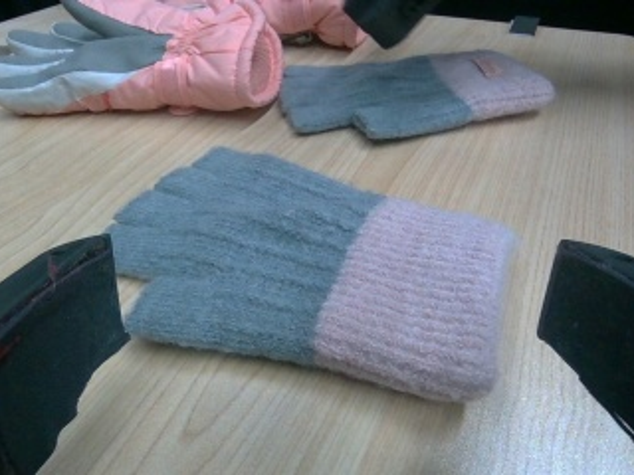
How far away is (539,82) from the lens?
263mm

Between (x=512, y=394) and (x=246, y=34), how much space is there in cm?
22.5

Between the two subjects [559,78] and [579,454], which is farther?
[559,78]

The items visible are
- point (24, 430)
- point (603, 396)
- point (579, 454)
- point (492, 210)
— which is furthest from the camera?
point (492, 210)

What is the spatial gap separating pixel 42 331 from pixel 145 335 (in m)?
0.081

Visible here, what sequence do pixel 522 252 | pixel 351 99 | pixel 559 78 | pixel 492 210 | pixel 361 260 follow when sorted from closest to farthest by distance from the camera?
1. pixel 361 260
2. pixel 522 252
3. pixel 492 210
4. pixel 351 99
5. pixel 559 78

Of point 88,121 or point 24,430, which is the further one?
point 88,121

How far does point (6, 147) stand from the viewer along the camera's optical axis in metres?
0.246

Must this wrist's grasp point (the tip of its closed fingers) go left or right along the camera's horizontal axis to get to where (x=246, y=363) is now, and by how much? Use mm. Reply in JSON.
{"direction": "left", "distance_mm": 25}

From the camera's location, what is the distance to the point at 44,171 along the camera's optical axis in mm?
226

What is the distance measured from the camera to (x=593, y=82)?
0.303 m

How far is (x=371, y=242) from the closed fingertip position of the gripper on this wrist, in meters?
0.048

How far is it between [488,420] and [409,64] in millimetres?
242

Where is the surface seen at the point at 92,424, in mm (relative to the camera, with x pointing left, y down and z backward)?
(67, 56, -124)

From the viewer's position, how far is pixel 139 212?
185 millimetres

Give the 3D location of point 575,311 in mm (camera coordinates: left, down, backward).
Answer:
(-49, 14, -84)

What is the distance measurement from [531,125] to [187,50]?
209 mm

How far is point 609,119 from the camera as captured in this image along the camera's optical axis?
26.2cm

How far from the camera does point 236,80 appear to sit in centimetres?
24.0

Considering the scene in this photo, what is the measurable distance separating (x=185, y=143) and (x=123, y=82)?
5.9 cm

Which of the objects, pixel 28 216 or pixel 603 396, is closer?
pixel 603 396

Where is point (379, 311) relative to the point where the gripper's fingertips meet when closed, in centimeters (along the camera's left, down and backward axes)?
(-1.7, 1.6, -2.1)

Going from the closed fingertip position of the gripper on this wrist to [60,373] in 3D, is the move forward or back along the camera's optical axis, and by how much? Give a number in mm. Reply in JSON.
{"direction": "back", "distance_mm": 47}

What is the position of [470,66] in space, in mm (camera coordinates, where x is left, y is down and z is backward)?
(-99, -112, -286)

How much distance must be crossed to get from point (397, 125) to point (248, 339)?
15.5 cm

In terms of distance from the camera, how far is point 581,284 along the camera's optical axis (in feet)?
0.270

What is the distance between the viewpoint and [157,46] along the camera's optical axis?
25.9cm
